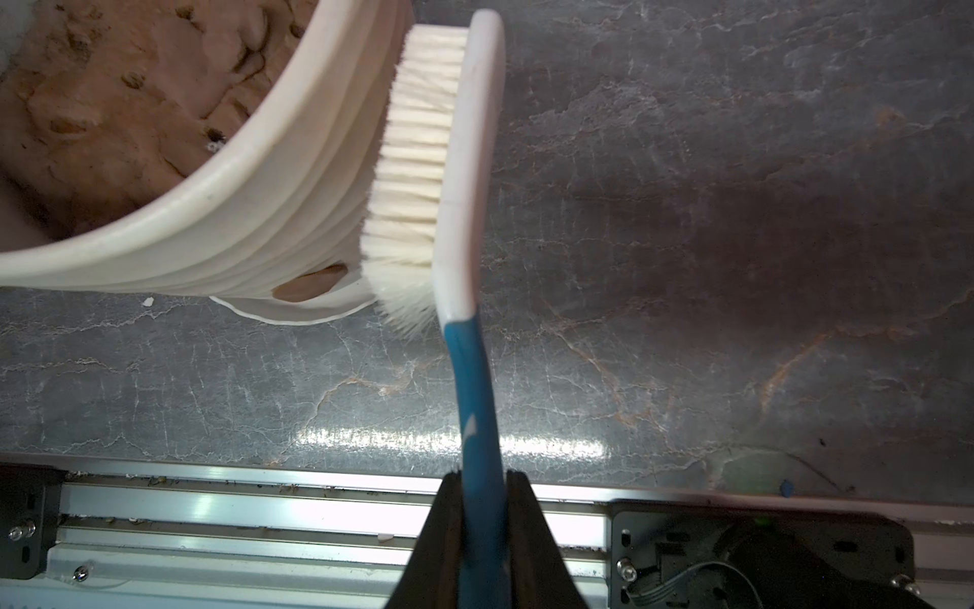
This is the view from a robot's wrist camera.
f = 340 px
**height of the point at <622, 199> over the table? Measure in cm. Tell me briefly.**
Measured up from the table, the point at <622, 199> is at 0.0 cm.

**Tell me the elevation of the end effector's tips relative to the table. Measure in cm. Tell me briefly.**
The fingertips are 15.6 cm off the table.

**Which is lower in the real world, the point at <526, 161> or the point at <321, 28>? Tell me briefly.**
The one that's lower is the point at <526, 161>.

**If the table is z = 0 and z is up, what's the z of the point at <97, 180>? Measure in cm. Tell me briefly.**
The point at <97, 180> is 11.4 cm above the table.

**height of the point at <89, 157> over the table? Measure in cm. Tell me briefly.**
The point at <89, 157> is 11.4 cm above the table.

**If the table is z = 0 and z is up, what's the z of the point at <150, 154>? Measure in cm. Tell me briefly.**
Relative to the table, the height of the point at <150, 154> is 11.1 cm.

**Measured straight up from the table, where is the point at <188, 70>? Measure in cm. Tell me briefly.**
The point at <188, 70> is 11.2 cm above the table.

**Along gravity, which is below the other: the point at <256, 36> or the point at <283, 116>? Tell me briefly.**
Of the point at <256, 36> and the point at <283, 116>, the point at <256, 36> is lower.

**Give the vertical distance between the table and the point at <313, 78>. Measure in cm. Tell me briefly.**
Relative to the table, the height of the point at <313, 78> is 17.1 cm.

